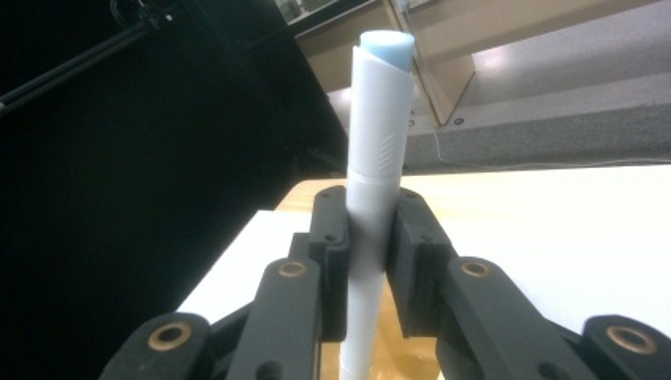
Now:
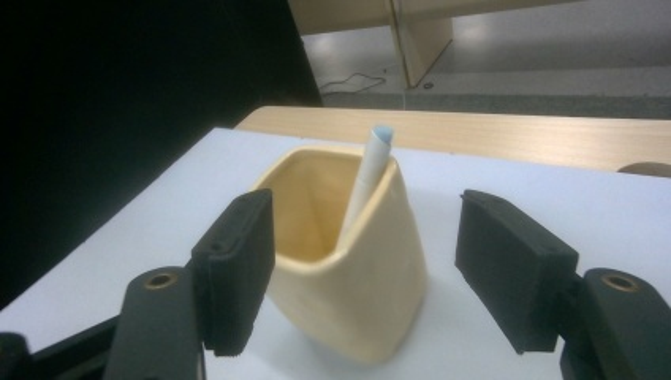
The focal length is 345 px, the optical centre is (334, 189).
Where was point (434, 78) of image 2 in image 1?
[463, 113]
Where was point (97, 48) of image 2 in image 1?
[145, 140]
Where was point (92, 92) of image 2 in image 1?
[143, 180]
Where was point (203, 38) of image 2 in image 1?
[237, 114]
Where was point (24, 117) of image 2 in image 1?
[88, 213]
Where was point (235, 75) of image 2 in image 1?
[269, 142]
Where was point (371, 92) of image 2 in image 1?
hidden
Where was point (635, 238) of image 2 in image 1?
out of view
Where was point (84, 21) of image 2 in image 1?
[134, 119]
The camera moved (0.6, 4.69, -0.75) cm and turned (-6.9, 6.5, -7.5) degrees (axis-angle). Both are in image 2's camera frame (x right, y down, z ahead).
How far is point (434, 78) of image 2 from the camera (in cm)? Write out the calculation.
Match in image 1: (463, 113)
Lens distortion: small
Without the rotation = (463, 113) rotated by (6.9, -6.5, 7.5) degrees = (435, 87)
Parallax in y = 87 - 78 = 9 px, too small to triangulate
Depth by eye ≈ 181.7 cm
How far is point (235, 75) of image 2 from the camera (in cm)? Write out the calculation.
Match in image 1: (269, 142)
Lens distortion: small
Without the rotation = (269, 142) rotated by (6.9, -6.5, 7.5) degrees = (235, 86)
Parallax in y = 86 - 75 = 11 px
Pixels from centre = 86 - 189 = -103 px
Depth = (focal length × move down - pixels from centre × move ahead) / parallax = (345 × 4.69 - (-103) × (-0.75)) / 11 = (1618.05 - 77.25) / 11 = 1540.8 / 11 = 140.1 cm
